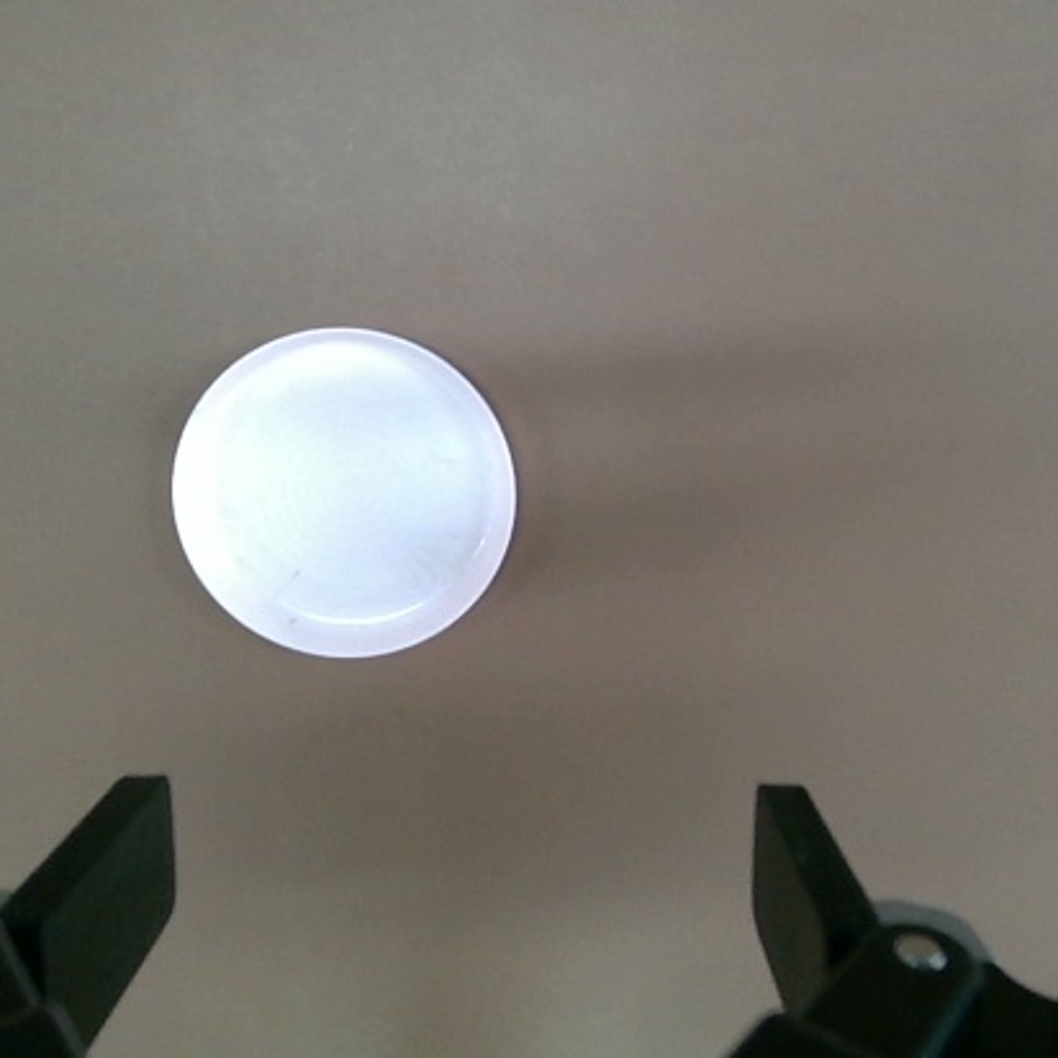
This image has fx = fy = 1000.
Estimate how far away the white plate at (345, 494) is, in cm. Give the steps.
Actual size ≈ 18.9 cm
Edge pixels: (173, 494), (517, 494)
Size in pixels = 517 − 173 = 344 px
Distance = focal length × actual size ÷ size in pixels = 1000 × 18.9 ÷ 344 = 54.9 cm
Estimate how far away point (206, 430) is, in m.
0.54
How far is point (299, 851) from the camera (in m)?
0.60
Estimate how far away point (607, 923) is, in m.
0.62
